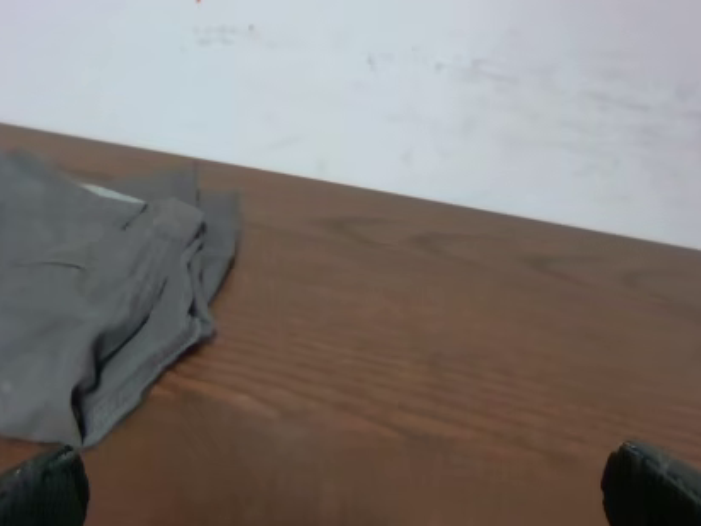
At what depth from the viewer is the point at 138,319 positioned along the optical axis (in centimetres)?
34.5

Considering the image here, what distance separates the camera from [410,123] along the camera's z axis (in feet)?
1.927

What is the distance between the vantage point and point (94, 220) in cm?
42.4

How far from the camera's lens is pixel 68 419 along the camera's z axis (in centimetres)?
27.1

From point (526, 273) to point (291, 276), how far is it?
8.85 inches

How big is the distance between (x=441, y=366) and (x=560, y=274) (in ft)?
0.683

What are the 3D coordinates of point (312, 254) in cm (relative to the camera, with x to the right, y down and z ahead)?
(-3.4, -0.7, 48.7)

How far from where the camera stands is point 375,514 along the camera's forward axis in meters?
0.277

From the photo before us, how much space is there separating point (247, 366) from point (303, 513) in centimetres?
10.9

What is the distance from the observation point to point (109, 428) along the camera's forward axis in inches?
11.53

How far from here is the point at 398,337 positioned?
1.330ft

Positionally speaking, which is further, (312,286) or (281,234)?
(281,234)

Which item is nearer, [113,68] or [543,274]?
[543,274]

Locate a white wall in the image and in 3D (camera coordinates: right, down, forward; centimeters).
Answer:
[482, 87], at (13.3, -17.6, 56.1)

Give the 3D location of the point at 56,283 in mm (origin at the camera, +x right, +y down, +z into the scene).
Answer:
(-188, 13, 351)

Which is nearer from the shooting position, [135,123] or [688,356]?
[688,356]

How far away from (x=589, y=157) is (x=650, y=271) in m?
0.134

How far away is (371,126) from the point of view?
23.32 inches
